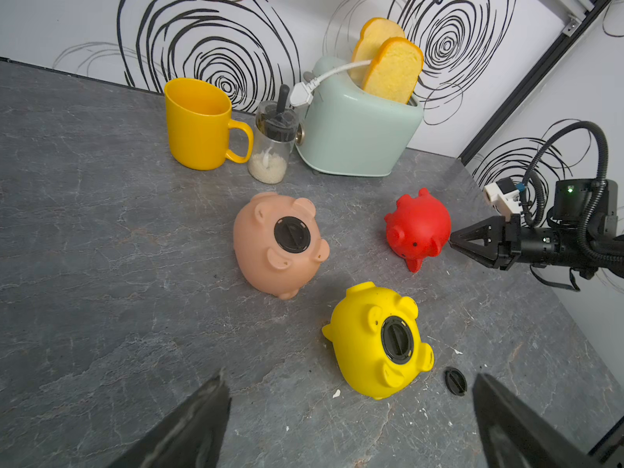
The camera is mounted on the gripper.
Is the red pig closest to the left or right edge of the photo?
right
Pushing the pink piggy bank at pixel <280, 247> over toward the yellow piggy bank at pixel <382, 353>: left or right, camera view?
right
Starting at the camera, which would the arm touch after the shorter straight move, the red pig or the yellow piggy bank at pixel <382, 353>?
the yellow piggy bank
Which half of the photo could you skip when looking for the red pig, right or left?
left
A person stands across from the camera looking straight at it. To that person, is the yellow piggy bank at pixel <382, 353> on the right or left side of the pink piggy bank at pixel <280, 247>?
left
